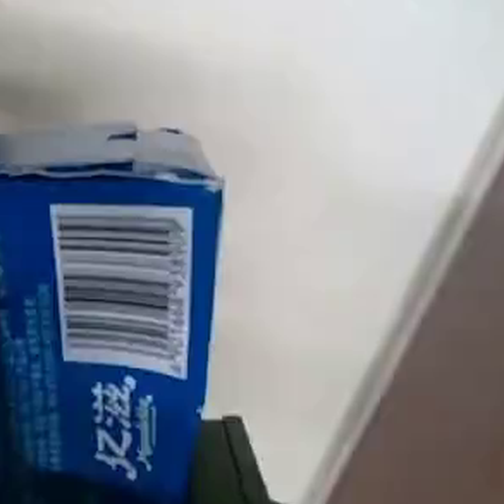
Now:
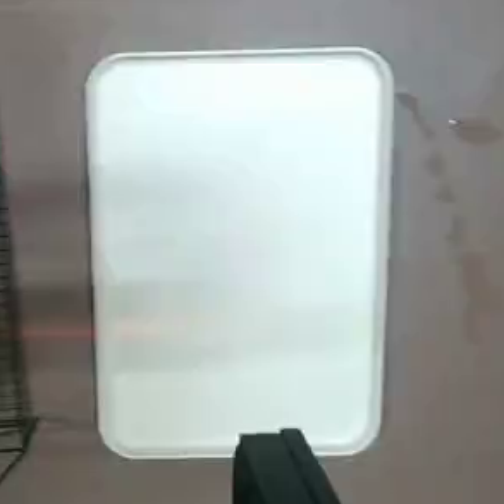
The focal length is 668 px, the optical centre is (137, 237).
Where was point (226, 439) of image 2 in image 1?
hidden
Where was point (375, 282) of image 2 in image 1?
[391, 348]
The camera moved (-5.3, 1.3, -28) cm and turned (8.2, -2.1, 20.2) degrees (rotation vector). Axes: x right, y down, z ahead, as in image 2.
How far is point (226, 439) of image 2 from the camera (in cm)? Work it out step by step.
In image 1: hidden, so can't triangulate
Depth ≈ 64.6 cm
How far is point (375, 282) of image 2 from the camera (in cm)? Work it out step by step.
In image 1: (391, 348)
Lens distortion: small
Corrected for the turn = (391, 348) rotated by (-8.2, 2.1, -20.2) degrees = (467, 345)
Shift in x = 467 − 375 = 92 px
Pixels from centre = 467 − 137 = 330 px
Depth = (focal length × move right − pixels from centre × move ahead) / shift = (668 × (-5.3) − 330 × (-28)) / 92 = (-3540.4 − (-9240)) / 92 = 5699.6 / 92 = 62.0 cm
